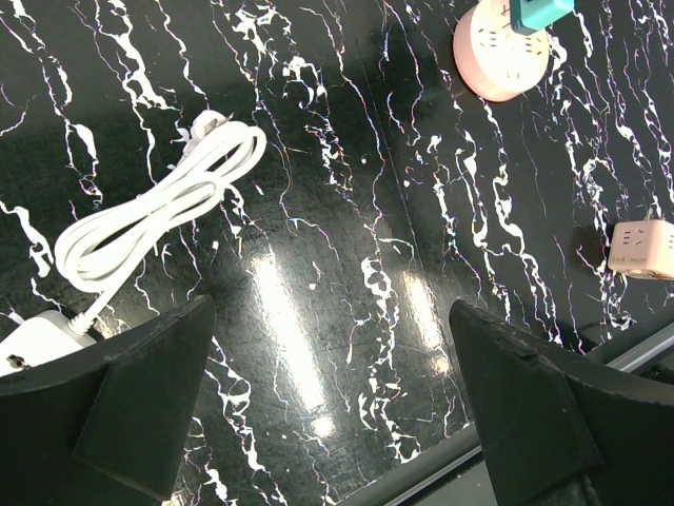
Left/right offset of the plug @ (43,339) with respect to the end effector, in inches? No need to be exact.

Maybe 8 in left.

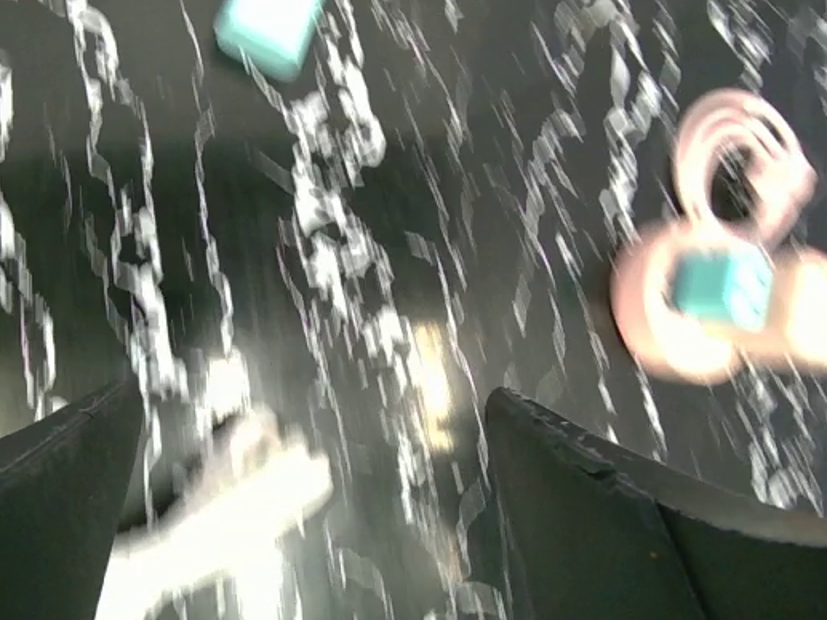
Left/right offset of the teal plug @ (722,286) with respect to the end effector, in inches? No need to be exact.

Maybe 9 in right.

